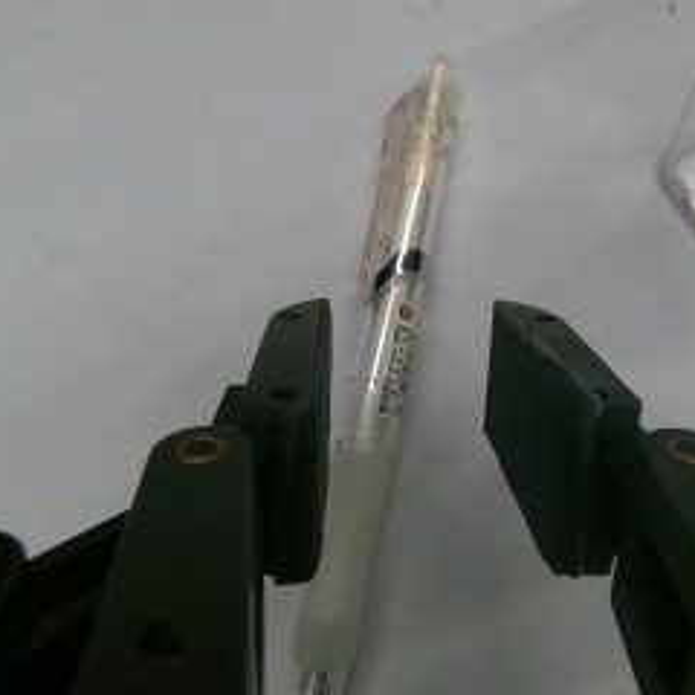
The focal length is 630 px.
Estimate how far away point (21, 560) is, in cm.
6.1
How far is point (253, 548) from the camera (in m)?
0.061
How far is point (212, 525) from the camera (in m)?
0.062
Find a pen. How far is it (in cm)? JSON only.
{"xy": [406, 180], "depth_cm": 14.1}
